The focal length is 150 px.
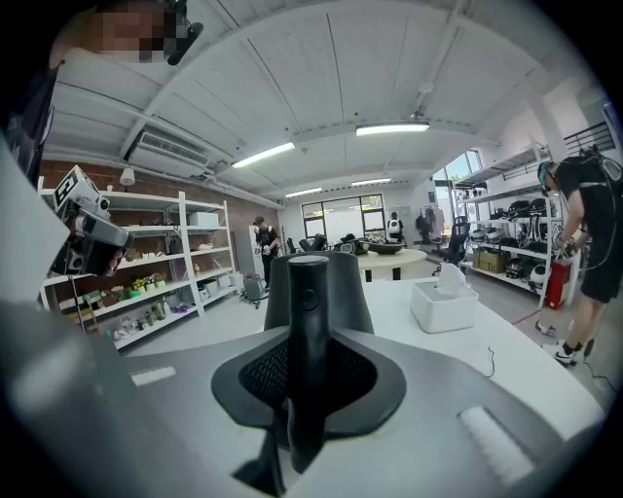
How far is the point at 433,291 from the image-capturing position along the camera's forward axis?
0.899ft

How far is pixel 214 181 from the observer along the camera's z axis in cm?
264.4

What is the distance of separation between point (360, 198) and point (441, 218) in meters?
3.142

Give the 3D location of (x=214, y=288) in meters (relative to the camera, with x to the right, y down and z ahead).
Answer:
(-1.722, 0.620, 2.282)

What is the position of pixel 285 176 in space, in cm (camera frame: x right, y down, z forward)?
(-75.1, -216.7, 383.3)

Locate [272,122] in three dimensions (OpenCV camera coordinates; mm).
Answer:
(-615, -2009, 1764)

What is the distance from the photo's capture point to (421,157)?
2.920 metres

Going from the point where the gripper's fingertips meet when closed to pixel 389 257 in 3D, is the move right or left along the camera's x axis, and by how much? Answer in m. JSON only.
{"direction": "right", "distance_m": 0.664}

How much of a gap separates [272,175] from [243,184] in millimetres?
918

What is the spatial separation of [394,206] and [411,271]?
288.9cm

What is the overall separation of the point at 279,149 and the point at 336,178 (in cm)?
236.7

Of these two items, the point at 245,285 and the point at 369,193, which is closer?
the point at 245,285

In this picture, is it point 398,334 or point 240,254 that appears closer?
point 398,334

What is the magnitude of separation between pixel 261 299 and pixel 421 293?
2677 mm

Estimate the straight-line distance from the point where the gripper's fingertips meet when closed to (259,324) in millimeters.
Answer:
1992

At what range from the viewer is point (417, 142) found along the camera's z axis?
2337mm

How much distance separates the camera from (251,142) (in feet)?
7.059

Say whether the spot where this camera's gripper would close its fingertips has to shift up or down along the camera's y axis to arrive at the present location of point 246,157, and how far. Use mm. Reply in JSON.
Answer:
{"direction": "up", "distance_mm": 1681}

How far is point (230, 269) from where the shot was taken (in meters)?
2.771

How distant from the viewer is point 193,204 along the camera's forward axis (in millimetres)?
1984

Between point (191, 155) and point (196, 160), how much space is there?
0.133 meters

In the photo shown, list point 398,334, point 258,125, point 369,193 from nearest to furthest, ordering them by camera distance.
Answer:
point 398,334 → point 258,125 → point 369,193

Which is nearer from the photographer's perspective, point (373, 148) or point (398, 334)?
point (398, 334)

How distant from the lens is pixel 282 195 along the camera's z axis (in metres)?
4.971

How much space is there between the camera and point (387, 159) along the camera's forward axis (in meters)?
3.131

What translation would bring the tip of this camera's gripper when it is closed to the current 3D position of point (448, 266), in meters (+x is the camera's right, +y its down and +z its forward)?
(0.313, -0.024, 0.154)

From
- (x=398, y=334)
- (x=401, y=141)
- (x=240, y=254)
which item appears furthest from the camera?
(x=240, y=254)
